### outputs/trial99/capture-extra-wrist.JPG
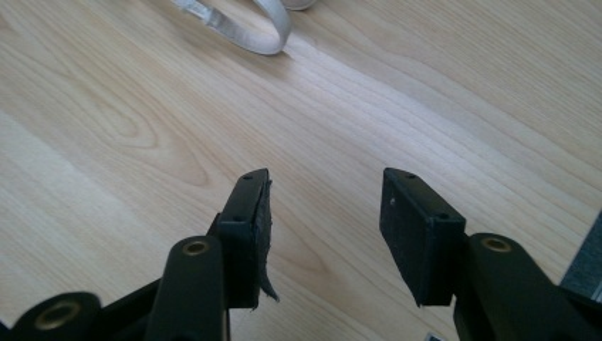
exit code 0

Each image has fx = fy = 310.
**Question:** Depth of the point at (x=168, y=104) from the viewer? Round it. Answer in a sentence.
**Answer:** The depth at the point at (x=168, y=104) is 18 cm.

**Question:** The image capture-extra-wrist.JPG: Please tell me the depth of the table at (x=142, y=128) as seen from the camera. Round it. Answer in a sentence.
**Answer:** The distance from the camera to the table at (x=142, y=128) is 17 cm.

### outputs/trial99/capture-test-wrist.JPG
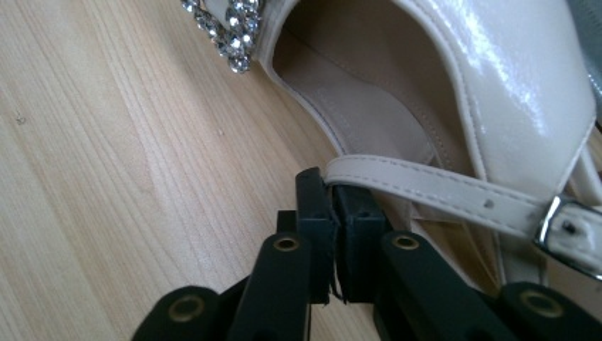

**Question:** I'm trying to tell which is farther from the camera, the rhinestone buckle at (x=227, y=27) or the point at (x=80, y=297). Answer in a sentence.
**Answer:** Of the rhinestone buckle at (x=227, y=27) and the point at (x=80, y=297), the more remote from the camera is the point at (x=80, y=297).

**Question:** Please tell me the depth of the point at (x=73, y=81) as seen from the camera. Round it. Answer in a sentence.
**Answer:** The distance between the lens and the point at (x=73, y=81) is 14 cm.

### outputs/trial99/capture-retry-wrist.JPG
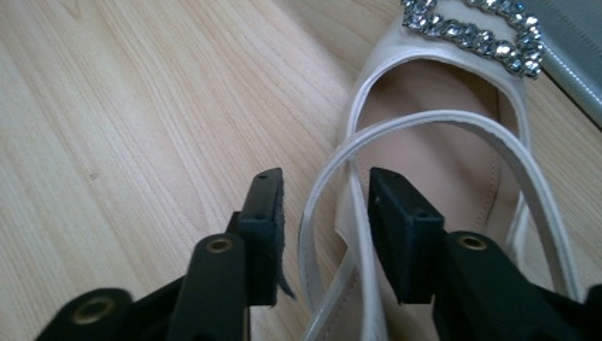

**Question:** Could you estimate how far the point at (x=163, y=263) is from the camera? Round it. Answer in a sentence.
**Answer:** The distance between the lens and the point at (x=163, y=263) is 15 cm.

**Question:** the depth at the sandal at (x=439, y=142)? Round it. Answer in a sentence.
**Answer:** The estimated depth of the sandal at (x=439, y=142) from the camera is 15 cm.

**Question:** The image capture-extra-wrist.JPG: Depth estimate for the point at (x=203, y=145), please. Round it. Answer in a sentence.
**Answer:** The camera is separated from the point at (x=203, y=145) by 17 cm.

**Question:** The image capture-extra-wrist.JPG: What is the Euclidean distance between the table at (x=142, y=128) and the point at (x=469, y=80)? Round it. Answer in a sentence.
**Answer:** The segment joining the table at (x=142, y=128) and the point at (x=469, y=80) has a length of 19 cm.

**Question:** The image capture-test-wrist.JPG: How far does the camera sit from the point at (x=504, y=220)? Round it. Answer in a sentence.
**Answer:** The depth of the point at (x=504, y=220) is 6 cm.

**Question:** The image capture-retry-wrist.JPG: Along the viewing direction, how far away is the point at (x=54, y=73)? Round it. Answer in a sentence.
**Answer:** The point at (x=54, y=73) is at a depth of 17 cm.

